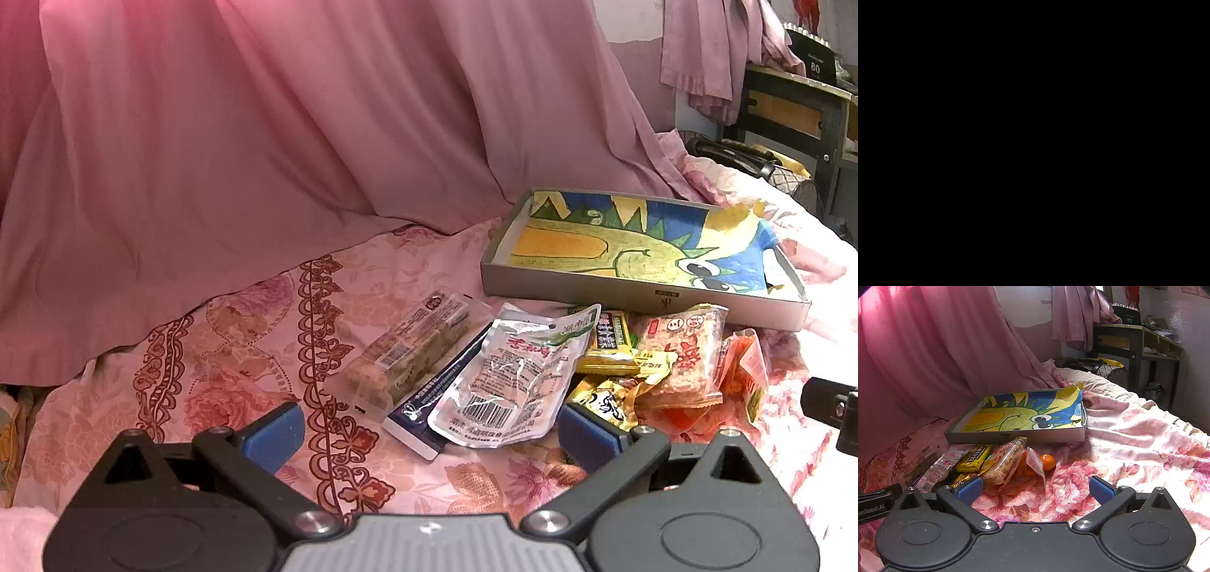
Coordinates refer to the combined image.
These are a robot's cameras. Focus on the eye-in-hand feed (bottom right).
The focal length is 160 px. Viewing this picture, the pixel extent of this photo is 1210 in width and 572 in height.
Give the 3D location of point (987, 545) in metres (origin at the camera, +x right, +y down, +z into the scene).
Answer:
(-0.016, 0.036, 0.045)

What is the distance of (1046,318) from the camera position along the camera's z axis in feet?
2.22

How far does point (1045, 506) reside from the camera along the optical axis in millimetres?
249

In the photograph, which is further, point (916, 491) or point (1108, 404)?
point (1108, 404)

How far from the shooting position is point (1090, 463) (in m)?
0.30

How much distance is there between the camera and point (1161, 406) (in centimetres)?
142.6

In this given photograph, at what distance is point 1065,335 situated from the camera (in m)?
0.74

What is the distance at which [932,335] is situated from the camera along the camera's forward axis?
43.6 cm

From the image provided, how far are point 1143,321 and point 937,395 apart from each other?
1.76 metres

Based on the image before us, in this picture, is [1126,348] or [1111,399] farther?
[1126,348]

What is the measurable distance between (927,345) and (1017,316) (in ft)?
1.37

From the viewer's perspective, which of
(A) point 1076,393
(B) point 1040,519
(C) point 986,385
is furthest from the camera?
(C) point 986,385

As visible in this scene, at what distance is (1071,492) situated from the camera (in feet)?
0.87

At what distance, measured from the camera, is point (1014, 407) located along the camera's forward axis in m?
0.52

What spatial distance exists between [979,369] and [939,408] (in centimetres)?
22.2

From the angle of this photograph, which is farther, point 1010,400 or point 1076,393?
point 1010,400

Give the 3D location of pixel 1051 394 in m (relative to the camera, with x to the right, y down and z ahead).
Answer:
(0.053, -0.142, 0.527)

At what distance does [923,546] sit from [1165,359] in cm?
134.3

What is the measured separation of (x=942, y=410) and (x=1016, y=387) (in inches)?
12.07

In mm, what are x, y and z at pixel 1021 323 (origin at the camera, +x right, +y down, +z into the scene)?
(-68, -539, 636)

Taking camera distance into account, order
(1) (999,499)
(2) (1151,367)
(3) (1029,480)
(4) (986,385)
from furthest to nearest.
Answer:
(2) (1151,367) > (4) (986,385) > (3) (1029,480) > (1) (999,499)

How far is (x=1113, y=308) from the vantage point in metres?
0.62

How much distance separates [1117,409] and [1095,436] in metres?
0.12
